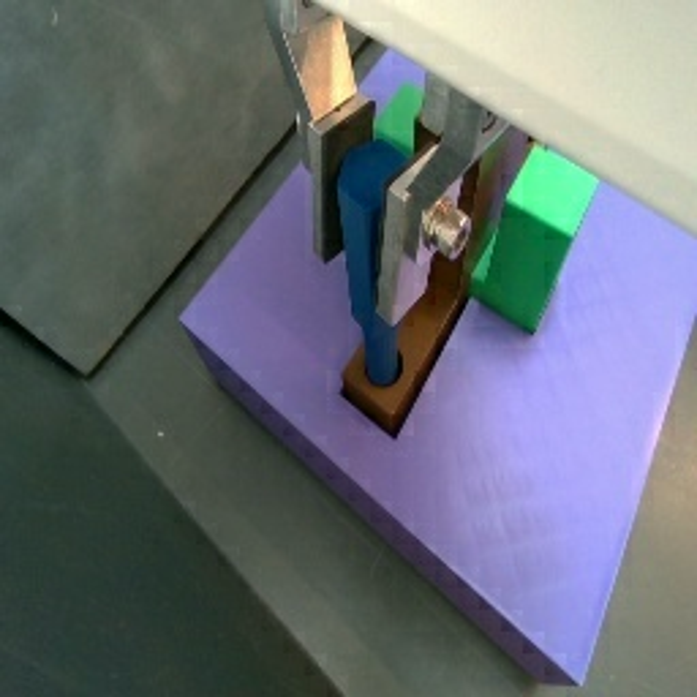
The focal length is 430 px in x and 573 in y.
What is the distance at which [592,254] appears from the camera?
23.3cm

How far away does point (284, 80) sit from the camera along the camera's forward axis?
36.7cm

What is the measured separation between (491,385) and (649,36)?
6.50 inches

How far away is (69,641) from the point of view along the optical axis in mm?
131

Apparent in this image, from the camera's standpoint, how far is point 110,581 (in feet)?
0.541

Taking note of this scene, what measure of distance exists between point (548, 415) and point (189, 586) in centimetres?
18.0

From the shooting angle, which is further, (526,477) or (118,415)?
(118,415)

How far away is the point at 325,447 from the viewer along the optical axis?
0.206 meters

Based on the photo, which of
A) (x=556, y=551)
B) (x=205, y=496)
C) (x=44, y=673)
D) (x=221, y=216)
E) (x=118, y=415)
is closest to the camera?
(x=44, y=673)

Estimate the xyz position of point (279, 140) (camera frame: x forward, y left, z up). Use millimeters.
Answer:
(367, 53, 137)

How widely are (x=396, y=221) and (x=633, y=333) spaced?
0.164 metres

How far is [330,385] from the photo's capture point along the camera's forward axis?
21.9cm

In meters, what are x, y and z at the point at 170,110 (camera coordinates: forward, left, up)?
(0.318, 0.128, 0.136)

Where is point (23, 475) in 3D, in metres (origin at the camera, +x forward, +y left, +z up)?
(0.177, 0.133, -0.039)

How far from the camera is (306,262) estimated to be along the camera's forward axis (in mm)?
251

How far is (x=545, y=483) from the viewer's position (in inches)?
7.44

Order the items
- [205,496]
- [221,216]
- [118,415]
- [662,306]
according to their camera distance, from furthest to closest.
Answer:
[221,216], [118,415], [205,496], [662,306]

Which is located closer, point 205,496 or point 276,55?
point 205,496

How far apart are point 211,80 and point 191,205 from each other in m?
0.077

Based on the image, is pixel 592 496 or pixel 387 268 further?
pixel 592 496

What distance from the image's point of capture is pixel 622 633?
0.686 ft

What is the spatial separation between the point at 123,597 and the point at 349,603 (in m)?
0.113

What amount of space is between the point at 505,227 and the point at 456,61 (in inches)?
5.17
